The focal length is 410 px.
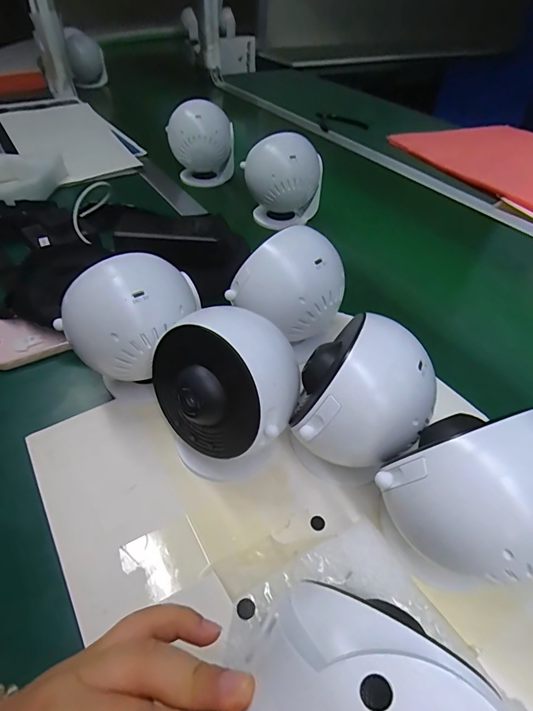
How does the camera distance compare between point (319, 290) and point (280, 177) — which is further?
point (280, 177)

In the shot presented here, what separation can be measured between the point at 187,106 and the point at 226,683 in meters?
0.741

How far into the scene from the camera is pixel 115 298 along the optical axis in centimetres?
30.0

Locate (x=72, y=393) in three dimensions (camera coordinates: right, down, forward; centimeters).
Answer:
(-17.9, 3.5, 37.4)

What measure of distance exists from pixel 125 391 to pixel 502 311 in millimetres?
1135

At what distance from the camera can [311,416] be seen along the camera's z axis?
0.847 ft

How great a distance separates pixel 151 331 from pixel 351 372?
0.506ft

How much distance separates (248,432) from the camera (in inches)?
10.62

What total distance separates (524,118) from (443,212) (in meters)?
1.061

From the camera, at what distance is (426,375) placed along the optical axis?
0.258 m

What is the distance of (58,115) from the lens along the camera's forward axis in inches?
42.85

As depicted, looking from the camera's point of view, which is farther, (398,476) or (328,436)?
(328,436)

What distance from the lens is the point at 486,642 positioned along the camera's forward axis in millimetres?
250

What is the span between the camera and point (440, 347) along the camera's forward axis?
4.228ft

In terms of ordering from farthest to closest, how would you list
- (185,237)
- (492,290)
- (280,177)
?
(492,290), (280,177), (185,237)

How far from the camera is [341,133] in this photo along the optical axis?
973mm

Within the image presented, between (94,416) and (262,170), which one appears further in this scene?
(262,170)

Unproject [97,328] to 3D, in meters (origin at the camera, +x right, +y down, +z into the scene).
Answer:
(-0.125, -0.020, 0.302)

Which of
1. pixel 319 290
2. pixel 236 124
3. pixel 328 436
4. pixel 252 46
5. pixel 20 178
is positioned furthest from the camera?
pixel 252 46

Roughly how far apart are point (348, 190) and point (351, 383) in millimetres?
1007

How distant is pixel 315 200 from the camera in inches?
24.46

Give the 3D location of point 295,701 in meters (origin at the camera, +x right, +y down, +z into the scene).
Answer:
(0.009, 0.113, 0.132)

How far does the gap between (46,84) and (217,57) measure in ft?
1.621
